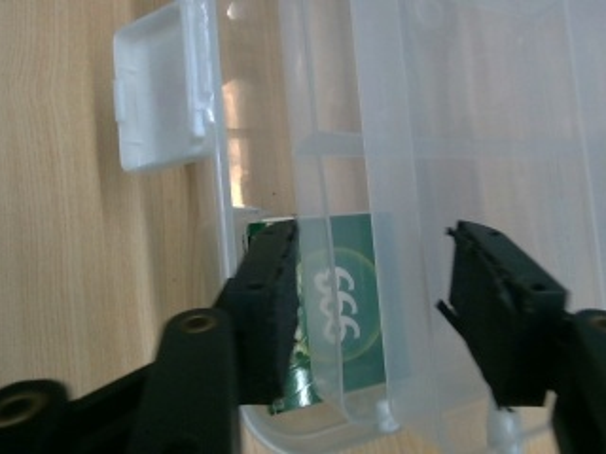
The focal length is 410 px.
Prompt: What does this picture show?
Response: A black gripper is reaching over a clear plastic container with a green packet inside, on a wooden surface.

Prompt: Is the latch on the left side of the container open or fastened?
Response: The latch is open.

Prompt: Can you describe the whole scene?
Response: A clear plastic container sits on a light wood-grain surface, with a latch flap sticking out on its left side. A shiny green packet with a white wavy design lies inside it. Two black gripper fingers come into view from the bottom of the picture.

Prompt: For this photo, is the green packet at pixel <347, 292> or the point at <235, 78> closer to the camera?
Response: green packet at pixel <347, 292>

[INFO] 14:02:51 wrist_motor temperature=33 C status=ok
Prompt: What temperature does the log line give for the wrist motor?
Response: 33 C

